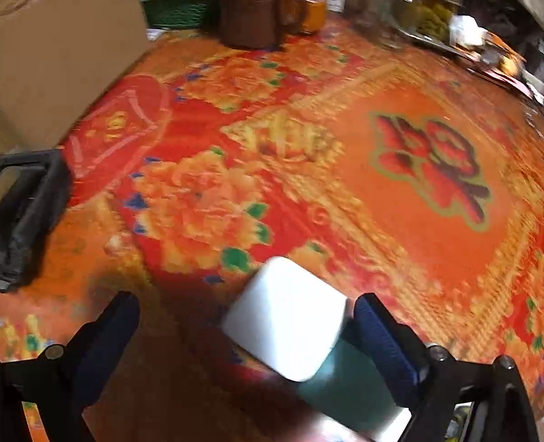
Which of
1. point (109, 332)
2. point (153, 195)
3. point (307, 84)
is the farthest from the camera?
point (307, 84)

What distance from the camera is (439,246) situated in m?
0.181

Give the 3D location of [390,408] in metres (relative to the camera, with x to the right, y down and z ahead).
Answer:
(0.061, 0.093, 0.105)

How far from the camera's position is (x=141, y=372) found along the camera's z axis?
5.19 inches

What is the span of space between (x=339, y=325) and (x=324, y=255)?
6.0cm

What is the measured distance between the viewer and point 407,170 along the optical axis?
0.699 ft

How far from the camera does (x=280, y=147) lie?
0.705 feet

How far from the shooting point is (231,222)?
181mm

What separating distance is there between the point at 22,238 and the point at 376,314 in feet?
0.683

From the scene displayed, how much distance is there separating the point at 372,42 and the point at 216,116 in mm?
285

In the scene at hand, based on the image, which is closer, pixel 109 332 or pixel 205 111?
pixel 109 332

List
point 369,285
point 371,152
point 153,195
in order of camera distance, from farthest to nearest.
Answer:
point 371,152 → point 153,195 → point 369,285

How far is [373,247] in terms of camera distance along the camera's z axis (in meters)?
0.179

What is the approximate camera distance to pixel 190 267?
6.50 inches

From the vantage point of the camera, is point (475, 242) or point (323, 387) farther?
point (475, 242)

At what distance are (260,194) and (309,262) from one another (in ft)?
0.193

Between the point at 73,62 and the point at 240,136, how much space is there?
18.8cm

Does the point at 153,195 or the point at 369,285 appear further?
the point at 153,195

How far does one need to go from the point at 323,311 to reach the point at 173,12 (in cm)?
43.4

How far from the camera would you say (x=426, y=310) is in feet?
0.520

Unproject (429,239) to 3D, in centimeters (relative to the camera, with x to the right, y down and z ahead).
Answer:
(11.8, 1.4, 18.3)

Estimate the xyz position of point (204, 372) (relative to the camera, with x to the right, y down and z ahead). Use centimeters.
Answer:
(-3.7, 8.6, 13.6)

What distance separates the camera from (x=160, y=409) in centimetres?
12.2
